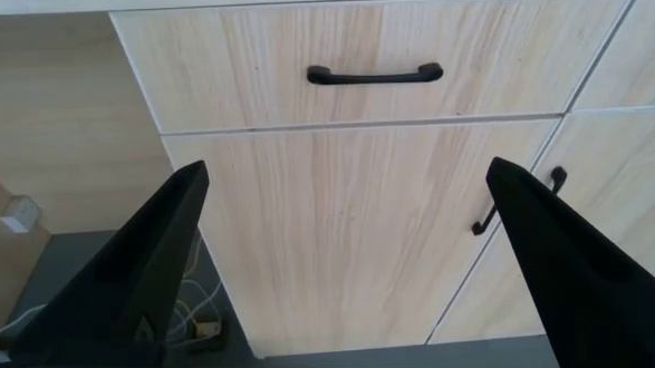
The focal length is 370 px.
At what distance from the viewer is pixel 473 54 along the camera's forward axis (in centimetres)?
37.5

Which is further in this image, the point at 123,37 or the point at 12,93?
the point at 12,93

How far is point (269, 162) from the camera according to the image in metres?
0.462

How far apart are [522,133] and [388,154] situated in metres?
0.180

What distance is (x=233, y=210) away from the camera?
1.740 ft

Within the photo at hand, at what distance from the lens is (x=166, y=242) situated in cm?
8.6

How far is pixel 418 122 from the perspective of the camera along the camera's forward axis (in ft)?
1.447

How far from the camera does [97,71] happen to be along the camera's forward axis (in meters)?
0.797

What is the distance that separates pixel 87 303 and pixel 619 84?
0.569 m

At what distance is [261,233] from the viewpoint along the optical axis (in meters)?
0.582

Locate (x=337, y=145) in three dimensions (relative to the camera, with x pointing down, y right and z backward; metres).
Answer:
(-0.047, 0.012, -0.453)

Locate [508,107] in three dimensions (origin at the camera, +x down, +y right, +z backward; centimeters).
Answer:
(-9.3, 21.9, -44.6)

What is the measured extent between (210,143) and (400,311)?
66.2cm

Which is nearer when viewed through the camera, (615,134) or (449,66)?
(449,66)

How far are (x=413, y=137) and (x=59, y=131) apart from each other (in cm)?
89.4

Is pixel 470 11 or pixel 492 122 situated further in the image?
pixel 492 122

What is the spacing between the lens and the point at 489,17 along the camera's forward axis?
1.138 ft
